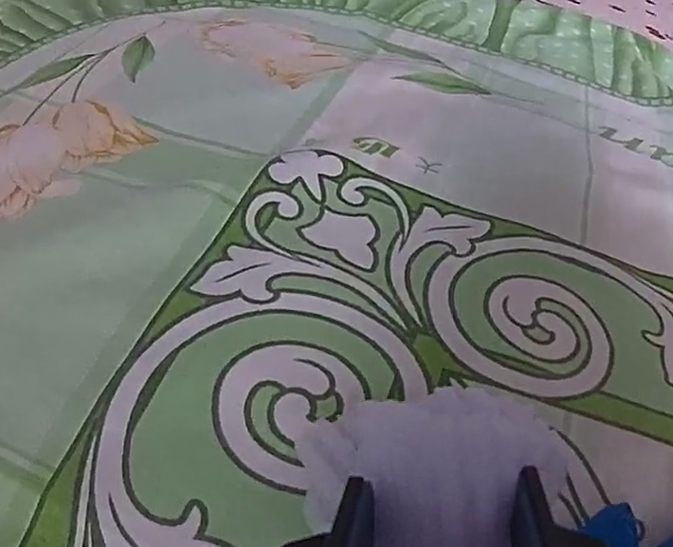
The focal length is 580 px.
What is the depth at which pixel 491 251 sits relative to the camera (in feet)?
0.785

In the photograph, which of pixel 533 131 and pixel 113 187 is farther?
pixel 533 131

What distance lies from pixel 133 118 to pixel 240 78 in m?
0.069

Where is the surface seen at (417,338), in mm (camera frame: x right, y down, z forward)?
(28, 23, 203)

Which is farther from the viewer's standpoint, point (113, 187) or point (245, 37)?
point (245, 37)

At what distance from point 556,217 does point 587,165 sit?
6.3cm

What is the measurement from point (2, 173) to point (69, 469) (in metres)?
0.158

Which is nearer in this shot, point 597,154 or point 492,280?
point 492,280

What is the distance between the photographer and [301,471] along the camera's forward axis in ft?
0.538

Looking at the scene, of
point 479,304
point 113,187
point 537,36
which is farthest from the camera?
point 537,36

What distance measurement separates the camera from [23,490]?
0.485 ft

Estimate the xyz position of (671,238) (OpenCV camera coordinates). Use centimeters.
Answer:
(17.1, -2.2, 26.6)

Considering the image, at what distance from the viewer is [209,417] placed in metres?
0.174

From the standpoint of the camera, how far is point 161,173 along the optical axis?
0.827 ft

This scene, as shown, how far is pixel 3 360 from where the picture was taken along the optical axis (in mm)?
177

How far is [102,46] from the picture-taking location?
337 mm

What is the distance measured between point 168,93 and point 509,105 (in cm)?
20.1

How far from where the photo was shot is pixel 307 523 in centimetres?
15.2

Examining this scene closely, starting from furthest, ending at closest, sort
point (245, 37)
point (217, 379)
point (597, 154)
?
1. point (245, 37)
2. point (597, 154)
3. point (217, 379)

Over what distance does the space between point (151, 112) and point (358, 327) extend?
17.0cm

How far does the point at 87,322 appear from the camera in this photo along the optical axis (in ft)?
0.632

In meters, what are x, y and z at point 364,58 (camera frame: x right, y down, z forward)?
(0.014, -0.139, 0.358)

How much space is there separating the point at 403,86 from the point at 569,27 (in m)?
0.234
